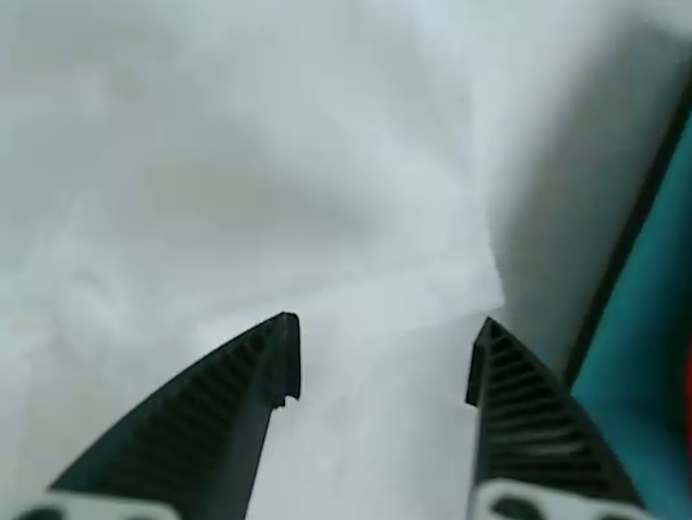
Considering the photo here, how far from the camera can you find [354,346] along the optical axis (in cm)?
16.7

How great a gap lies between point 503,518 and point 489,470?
11 millimetres

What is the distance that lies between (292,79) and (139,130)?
0.04 m

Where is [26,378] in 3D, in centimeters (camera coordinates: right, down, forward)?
(-8.6, 3.2, 15.7)

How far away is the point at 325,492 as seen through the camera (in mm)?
169

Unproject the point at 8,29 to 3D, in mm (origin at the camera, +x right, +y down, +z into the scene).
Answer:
(-86, -59, 147)

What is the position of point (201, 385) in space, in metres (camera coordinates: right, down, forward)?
(-0.026, 0.023, 0.105)

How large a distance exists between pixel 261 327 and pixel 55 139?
8.0cm

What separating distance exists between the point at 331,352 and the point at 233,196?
5.1cm

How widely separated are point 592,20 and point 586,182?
0.147ft

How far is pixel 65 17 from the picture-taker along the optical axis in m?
0.15

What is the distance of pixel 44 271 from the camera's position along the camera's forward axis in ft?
0.51

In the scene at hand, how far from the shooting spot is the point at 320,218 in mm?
162

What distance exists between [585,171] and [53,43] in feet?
0.49

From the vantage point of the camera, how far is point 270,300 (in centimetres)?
16.3

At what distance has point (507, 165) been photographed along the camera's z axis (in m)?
0.17

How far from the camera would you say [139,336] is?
0.524 feet

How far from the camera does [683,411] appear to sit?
0.14 metres
